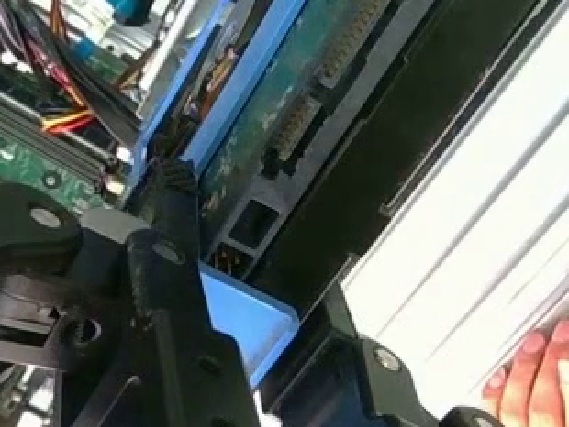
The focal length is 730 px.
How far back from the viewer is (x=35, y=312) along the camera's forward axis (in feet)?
0.342

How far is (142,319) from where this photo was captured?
3.78 inches

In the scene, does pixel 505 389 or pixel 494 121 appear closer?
pixel 494 121

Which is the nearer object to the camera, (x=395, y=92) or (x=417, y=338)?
(x=395, y=92)

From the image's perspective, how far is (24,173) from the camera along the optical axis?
42.5 cm

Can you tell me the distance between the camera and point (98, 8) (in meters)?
0.355

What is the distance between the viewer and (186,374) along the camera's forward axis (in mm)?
83

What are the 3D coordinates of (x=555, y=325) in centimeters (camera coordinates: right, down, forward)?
(17.6, 7.5, 50.0)

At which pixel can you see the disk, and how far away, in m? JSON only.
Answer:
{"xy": [338, 61], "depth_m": 0.120}

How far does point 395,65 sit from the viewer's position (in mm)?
118

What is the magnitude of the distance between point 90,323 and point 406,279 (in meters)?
0.389

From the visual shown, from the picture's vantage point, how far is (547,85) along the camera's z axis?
1.440ft

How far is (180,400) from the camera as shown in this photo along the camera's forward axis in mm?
78

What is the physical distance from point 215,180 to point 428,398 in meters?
0.414

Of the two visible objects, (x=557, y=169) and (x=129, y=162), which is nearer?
(x=129, y=162)

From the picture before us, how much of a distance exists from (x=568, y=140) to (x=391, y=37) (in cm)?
36.6

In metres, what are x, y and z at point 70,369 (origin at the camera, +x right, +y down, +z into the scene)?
(-0.032, 0.024, 0.106)

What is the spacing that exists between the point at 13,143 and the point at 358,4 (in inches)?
13.61
